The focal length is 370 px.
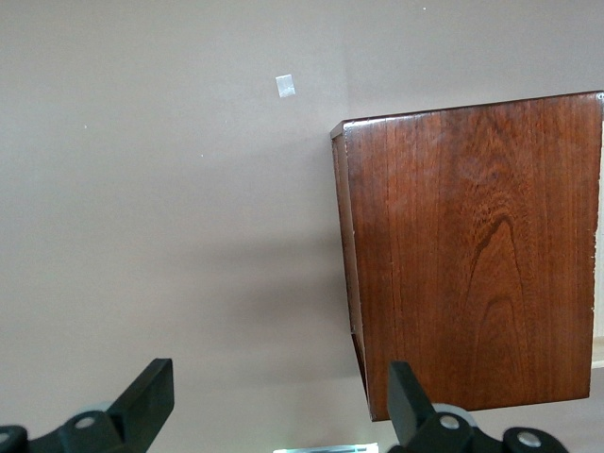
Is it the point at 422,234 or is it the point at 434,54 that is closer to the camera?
the point at 422,234

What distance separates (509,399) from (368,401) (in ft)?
0.534

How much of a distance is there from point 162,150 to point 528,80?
56.5 centimetres

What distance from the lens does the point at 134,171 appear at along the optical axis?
0.569 meters

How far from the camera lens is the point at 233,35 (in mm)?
530

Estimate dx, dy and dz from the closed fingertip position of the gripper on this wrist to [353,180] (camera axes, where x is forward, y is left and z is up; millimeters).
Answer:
(203, -59, 112)

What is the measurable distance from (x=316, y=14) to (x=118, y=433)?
0.563 meters

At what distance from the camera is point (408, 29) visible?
1.738ft

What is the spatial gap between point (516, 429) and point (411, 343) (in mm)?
322

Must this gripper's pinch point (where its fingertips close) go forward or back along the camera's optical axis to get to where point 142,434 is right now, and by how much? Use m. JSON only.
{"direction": "back", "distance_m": 0.041}

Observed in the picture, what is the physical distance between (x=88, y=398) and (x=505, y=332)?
0.685 metres

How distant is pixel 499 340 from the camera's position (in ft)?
1.326

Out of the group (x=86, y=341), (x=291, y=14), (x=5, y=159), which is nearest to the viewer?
(x=291, y=14)

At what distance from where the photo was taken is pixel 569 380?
416 millimetres

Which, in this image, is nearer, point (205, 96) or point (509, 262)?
point (509, 262)

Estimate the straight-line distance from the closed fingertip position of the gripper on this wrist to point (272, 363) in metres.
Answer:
0.505

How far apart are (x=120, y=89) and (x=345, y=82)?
0.338m

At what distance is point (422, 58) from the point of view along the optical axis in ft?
1.765

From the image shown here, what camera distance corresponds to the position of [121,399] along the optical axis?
0.390 ft

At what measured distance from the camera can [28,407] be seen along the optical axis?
652 millimetres

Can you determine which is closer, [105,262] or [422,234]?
[422,234]

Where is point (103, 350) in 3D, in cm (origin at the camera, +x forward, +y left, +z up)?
(63.1, 35.1, -20.9)

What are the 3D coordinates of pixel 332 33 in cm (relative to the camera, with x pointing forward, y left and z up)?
(53.0, -4.0, 28.7)

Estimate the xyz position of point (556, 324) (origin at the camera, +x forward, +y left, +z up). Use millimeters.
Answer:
(401, -278, -104)

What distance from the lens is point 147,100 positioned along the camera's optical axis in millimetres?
548

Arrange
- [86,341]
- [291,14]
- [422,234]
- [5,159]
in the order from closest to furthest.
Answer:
[422,234] < [291,14] < [5,159] < [86,341]

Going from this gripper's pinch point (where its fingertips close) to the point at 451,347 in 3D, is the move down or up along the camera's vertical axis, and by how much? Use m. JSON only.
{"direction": "down", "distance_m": 0.068}
